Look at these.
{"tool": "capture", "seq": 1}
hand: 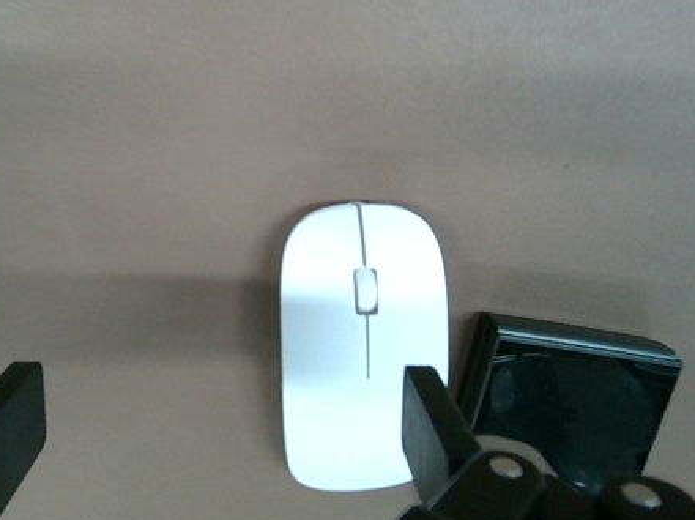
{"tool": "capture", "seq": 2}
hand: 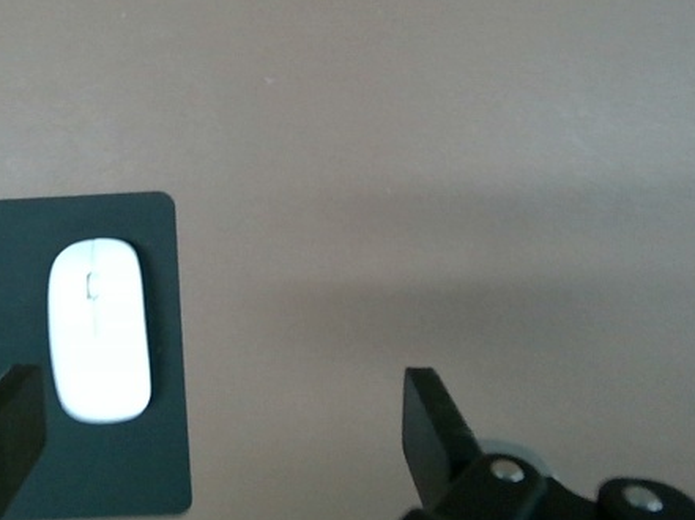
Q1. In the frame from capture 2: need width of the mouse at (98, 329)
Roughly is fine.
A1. It measures about 6 centimetres.

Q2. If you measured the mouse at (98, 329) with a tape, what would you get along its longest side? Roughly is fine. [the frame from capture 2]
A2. Estimated 11 centimetres.

